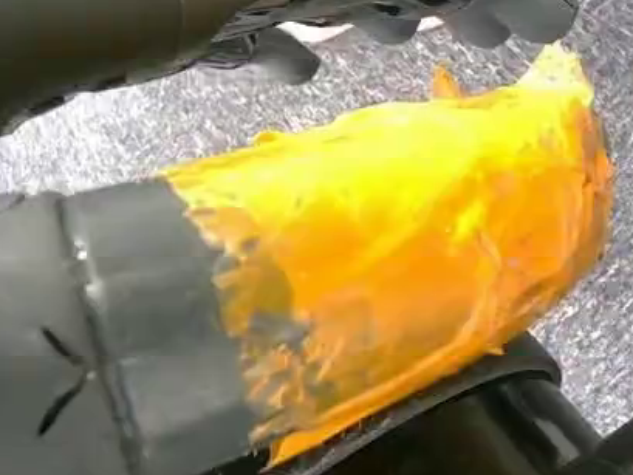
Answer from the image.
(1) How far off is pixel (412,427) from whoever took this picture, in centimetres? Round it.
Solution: 9 centimetres
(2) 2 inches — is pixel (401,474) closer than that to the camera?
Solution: No
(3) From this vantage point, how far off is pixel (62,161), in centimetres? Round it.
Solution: 94 centimetres
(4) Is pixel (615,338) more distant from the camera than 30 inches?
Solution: No
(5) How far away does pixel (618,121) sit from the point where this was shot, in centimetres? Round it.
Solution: 49 centimetres
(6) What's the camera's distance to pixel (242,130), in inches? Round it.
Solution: 28 inches
